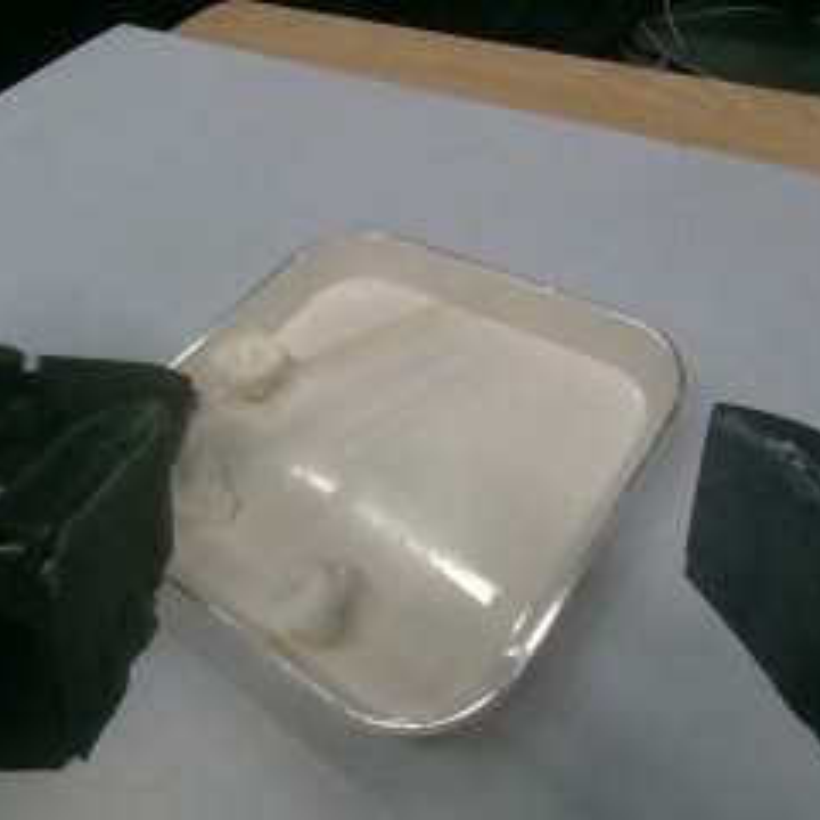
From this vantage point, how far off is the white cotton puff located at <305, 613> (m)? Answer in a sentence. The depth of the white cotton puff located at <305, 613> is 0.204 m.
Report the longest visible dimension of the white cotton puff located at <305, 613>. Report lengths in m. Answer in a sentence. Judging from the image, the white cotton puff located at <305, 613> is about 0.024 m long.
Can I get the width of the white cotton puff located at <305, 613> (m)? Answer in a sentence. The real width of the white cotton puff located at <305, 613> is roughly 0.017 m.
